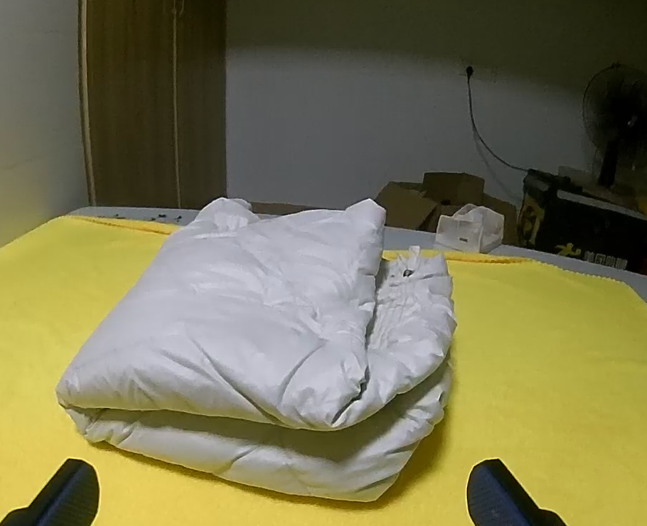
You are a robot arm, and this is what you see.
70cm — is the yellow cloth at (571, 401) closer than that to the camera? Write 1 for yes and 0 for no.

1

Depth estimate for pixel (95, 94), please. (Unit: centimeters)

108.4cm

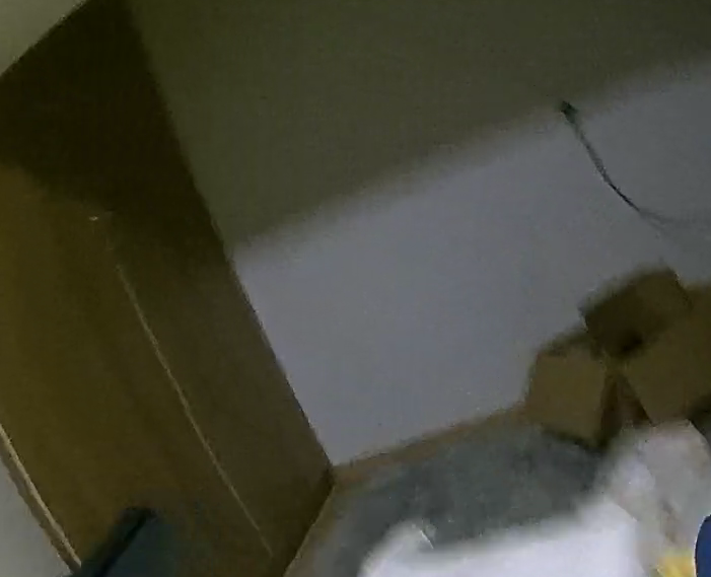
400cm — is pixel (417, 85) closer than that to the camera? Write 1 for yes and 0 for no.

1

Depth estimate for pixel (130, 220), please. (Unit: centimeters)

152.5cm

